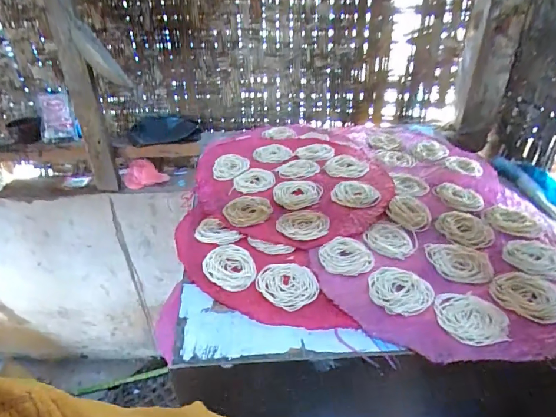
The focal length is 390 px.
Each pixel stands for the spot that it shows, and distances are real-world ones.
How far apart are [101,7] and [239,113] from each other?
0.44 m

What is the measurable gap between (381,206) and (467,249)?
12.6 centimetres

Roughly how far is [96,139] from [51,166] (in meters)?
0.28

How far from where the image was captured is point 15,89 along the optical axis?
1007 mm

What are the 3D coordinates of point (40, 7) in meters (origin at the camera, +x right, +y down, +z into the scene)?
(-0.574, -0.486, 0.894)

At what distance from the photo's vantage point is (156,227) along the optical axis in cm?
114.8

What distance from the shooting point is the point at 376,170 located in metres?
0.69

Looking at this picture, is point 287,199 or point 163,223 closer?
point 287,199

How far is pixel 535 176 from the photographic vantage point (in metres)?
0.96

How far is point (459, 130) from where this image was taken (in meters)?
1.09

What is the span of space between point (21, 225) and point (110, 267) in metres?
0.29

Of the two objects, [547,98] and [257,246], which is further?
[547,98]

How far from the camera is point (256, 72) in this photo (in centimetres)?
107.2

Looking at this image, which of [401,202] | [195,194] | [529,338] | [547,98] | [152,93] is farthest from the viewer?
[152,93]

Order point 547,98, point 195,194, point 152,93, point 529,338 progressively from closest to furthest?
point 529,338, point 195,194, point 547,98, point 152,93

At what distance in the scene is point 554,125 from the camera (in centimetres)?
88.9

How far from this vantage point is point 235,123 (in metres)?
1.17

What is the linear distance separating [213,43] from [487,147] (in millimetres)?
788

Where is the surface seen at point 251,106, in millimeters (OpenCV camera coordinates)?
(-78, -295, 1125)

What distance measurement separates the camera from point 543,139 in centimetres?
91.6

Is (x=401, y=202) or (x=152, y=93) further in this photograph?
(x=152, y=93)

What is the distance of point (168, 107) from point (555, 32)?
92.9 cm

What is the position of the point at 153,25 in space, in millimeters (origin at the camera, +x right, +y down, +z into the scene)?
(-334, -491, 1015)
